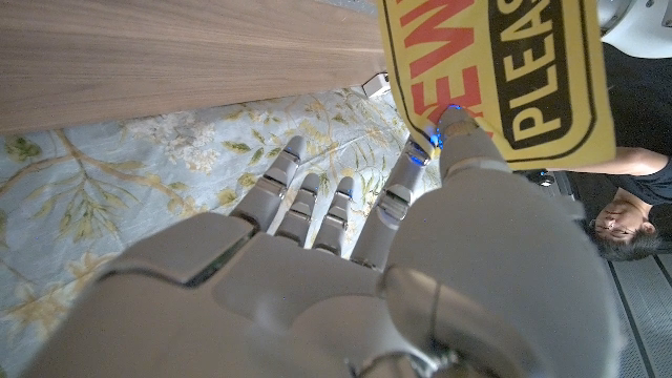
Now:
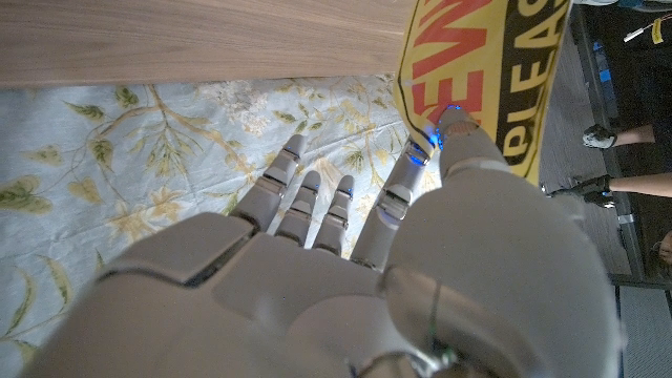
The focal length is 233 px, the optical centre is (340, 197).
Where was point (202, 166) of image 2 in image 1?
[138, 219]
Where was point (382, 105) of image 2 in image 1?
[343, 121]
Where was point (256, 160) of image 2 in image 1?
[207, 200]
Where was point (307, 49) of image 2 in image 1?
[254, 73]
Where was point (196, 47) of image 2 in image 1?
[113, 83]
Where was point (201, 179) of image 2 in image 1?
[138, 234]
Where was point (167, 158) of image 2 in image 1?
[89, 216]
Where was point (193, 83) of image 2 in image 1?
[118, 121]
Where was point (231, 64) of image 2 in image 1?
[164, 97]
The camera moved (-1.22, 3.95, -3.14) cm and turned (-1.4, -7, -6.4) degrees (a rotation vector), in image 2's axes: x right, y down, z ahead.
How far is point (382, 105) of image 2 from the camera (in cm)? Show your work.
Match in image 1: (343, 121)
Lens distortion: small, but non-square pixels can throw off triangulation
Depth ≈ 66.5 cm
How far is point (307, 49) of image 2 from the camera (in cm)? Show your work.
Match in image 1: (254, 73)
Lens distortion: small, but non-square pixels can throw off triangulation
Depth ≈ 45.3 cm
